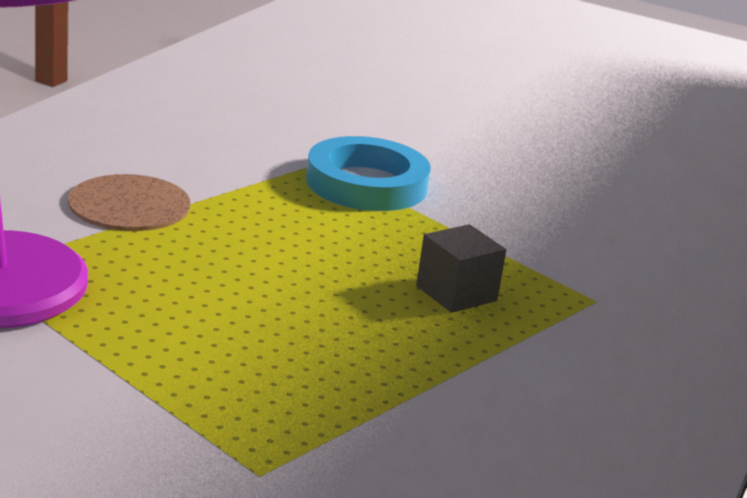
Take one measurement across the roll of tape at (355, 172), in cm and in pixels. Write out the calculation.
Physical size: about 11.1 cm
Edge pixels: (307, 166), (428, 181)
Size in pixels = sqrt((428 - 307)^2 + (181 - 166)^2) = 122 px
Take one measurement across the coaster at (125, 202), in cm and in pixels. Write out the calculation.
Physical size: about 10.3 cm
Edge pixels: (68, 202), (190, 202)
Size in pixels = 190 - 68 = 122 px
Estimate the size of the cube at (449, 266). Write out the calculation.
Physical size: about 6.6 cm
Edge pixels: (419, 262), (501, 274)
Size in pixels = sqrt((501 - 419)^2 + (274 - 262)^2) = 83 px
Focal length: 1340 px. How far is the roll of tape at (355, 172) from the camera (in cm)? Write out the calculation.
Depth = focal length * physical size / size in pixels = 1340 * 11.1 / 122 = 121.9 cm
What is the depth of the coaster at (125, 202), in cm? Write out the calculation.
Depth = focal length * physical size / size in pixels = 1340 * 10.3 / 122 = 113.1 cm
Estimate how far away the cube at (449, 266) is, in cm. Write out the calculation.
Depth = focal length * physical size / size in pixels = 1340 * 6.6 / 83 = 106.6 cm
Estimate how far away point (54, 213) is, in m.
1.128
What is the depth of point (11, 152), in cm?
122.5
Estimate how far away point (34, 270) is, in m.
1.003
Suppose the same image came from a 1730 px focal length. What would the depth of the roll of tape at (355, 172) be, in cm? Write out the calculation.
Depth = focal length * physical size / size in pixels = 1730 * 11.1 / 122 = 157.4 cm
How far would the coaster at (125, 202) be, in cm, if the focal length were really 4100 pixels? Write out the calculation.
Depth = focal length * physical size / size in pixels = 4100 * 10.3 / 122 = 346.1 cm
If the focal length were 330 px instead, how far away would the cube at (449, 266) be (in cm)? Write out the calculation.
Depth = focal length * physical size / size in pixels = 330 * 6.6 / 83 = 26.2 cm
